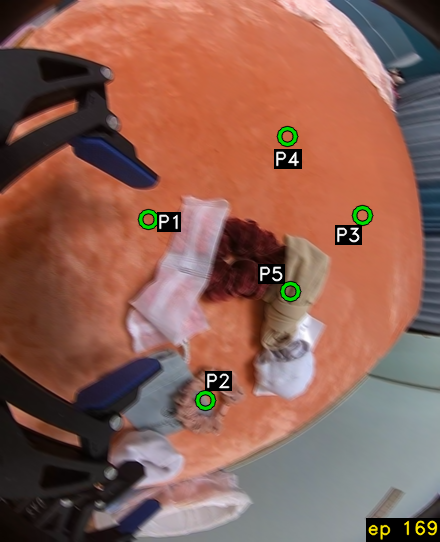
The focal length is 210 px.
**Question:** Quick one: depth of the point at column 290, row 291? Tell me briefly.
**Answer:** The camera is 17.1cm from the point at column 290, row 291.

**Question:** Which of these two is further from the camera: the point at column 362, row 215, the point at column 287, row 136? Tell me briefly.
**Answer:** The point at column 362, row 215 is the farther one.

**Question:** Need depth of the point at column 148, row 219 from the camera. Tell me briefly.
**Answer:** 15.1cm.

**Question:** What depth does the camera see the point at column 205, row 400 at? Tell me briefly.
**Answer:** 17.2cm.

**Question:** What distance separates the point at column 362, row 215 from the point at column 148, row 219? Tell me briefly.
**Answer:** Around 36.9cm.

